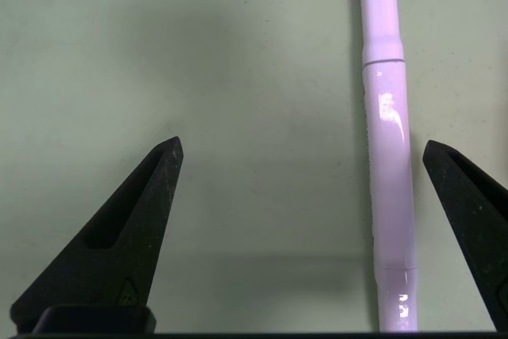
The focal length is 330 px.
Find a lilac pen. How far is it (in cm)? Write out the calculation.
Pixel: (388, 177)
Edge pixels: (369, 154), (410, 151)
Apparent span = √((410 − 369)² + (154 − 151)²) = 41 px
Physical span ≈ 1.5 cm
Depth = focal length × physical span / apparent span = 330 × 1.5 / 41 = 12.1 cm
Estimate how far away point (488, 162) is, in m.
0.136
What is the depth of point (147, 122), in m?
0.150
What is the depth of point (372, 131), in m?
0.129
